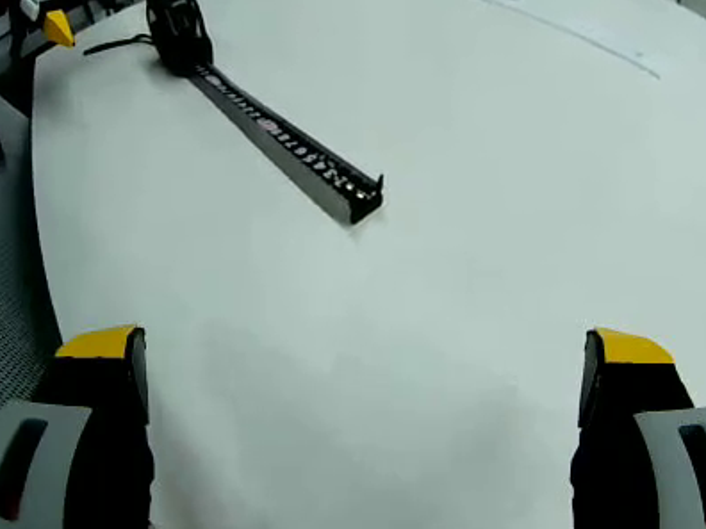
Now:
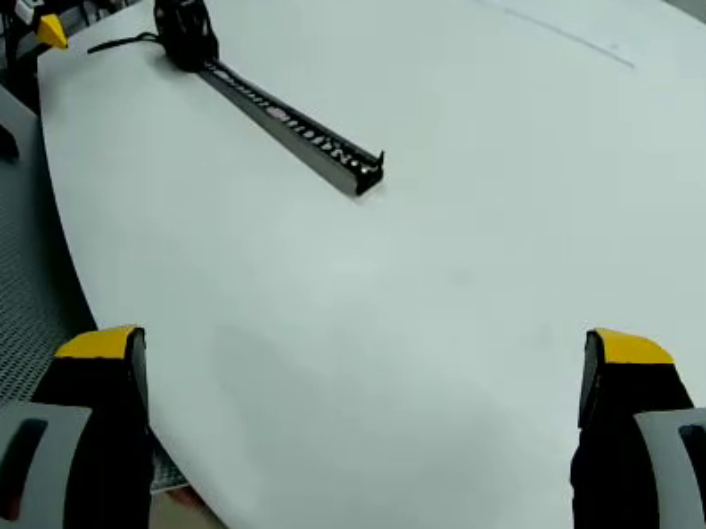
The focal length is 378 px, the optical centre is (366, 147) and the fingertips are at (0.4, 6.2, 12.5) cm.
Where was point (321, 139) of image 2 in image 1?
[314, 157]
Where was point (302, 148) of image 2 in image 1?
[293, 166]
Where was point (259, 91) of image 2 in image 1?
[251, 100]
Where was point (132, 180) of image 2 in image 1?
[114, 194]
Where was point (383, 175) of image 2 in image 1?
[381, 201]
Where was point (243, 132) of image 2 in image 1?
[233, 144]
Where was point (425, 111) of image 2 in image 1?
[431, 125]
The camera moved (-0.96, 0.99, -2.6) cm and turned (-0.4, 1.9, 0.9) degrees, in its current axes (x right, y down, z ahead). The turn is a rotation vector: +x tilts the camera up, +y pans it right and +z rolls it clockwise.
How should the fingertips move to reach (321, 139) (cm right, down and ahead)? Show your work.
Match in image 1: (314, 157)
Lens distortion: small
Without the rotation = (314, 157) rotated by (0.4, -1.9, -0.9) degrees = (301, 155)
Shift in x = 301 - 321 = -20 px
Pixels from centre = 301 - 366 = -65 px
Depth = (focal length × move right - pixels from centre × move ahead) / shift = (378 × (-0.96) - (-65) × (-2.6)) / (-20) = (-362.88 - 169) / (-20) = -531.88 / (-20) = 26.6 cm
Right of the camera = (x - centre x) × depth / focal length = (321 - 366) × 26.6 / 378 = -3.2 cm
Down from the camera = (y - centre y) × depth / focal length = (139 - 147) × 26.6 / 378 = -0.6 cm
Offset = (right, down, depth) - fingertips = (-3.2, -0.6, 26.6) - (0.4, 6.2, 12.5) = (-3.6, -6.8, 14.1) cm
Between the fingers? no
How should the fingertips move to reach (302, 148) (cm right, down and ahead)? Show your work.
Match in image 1: (293, 166)
Lens distortion: small
Without the rotation = (293, 166) rotated by (0.4, -1.9, -0.9) degrees = (280, 165)
Shift in x = 280 - 302 = -22 px
Pixels from centre = 280 - 366 = -86 px
Depth = (focal length × move right - pixels from centre × move ahead) / shift = (378 × (-0.96) - (-86) × (-2.6)) / (-22) = (-362.88 - 223.6) / (-22) = -586.48 / (-22) = 26.7 cm
Right of the camera = (x - centre x) × depth / focal length = (302 - 366) × 26.7 / 378 = -4.5 cm
Down from the camera = (y - centre y) × depth / focal length = (148 - 147) × 26.7 / 378 = 0.1 cm
Offset = (right, down, depth) - fingertips = (-4.5, 0.1, 26.7) - (0.4, 6.2, 12.5) = (-4.9, -6.1, 14.2) cm
Between the fingers? no
